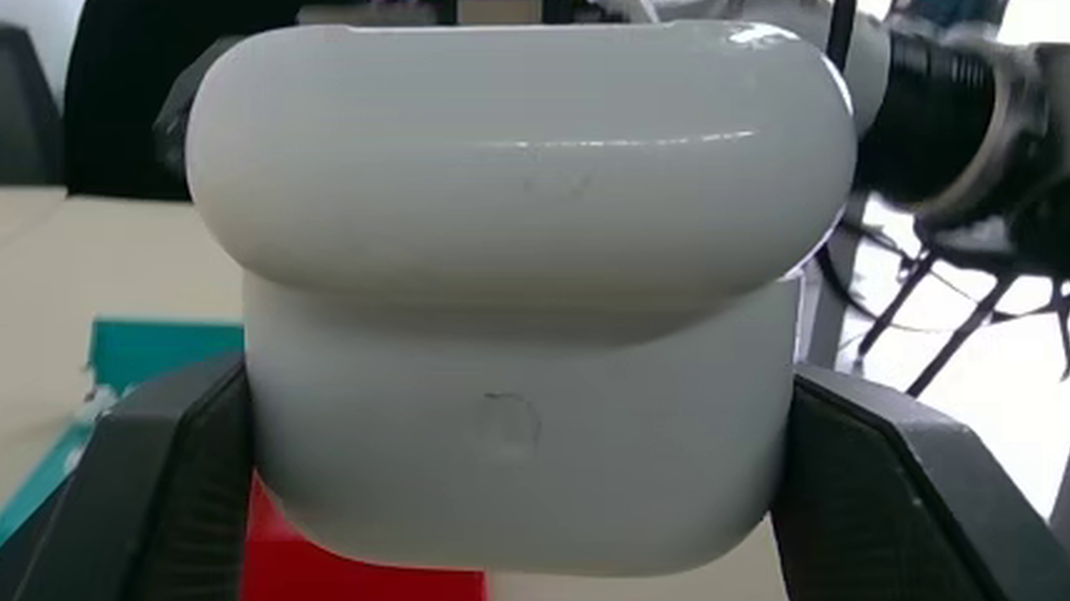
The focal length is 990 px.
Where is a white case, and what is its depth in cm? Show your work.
Position in the image: (517, 298)
Endpoints: (246, 301), (797, 297)
Span in the image = √((797 - 246)² + (301 - 297)²) = 551 px
Real span ≈ 4.9 cm
Depth = focal length × real span / span in the image = 990 × 4.9 / 551 = 8.8 cm
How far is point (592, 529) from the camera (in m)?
0.088
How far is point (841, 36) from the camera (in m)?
0.283
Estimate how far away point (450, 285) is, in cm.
8.1
